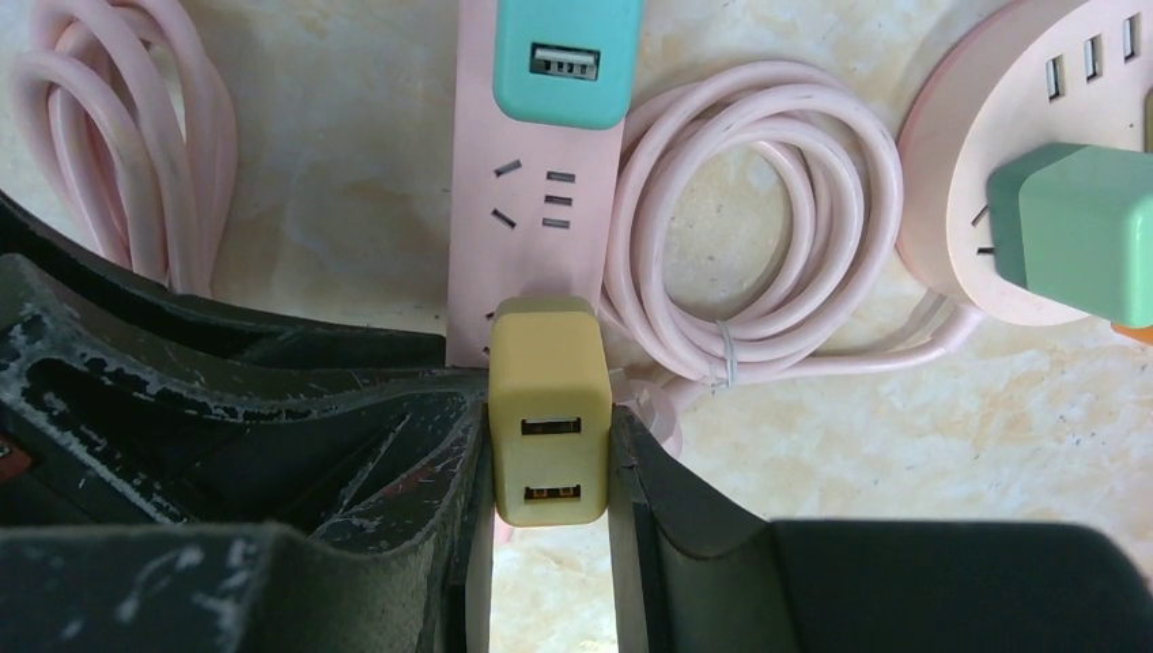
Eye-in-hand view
Starting at the teal plug seen at column 1070, row 193 and applying the offset to the pink power strip twice, on which side of the pink power strip do you land, left or right? Left
When the teal plug seen at column 1070, row 193 is pulled away from the pink power strip, which side of the teal plug seen at column 1070, row 193 goes last, left or right? Left
Viewed upside down, would the olive-yellow USB plug seen at column 549, row 393 look lower in the photo than the teal plug seen at column 1070, row 193? No
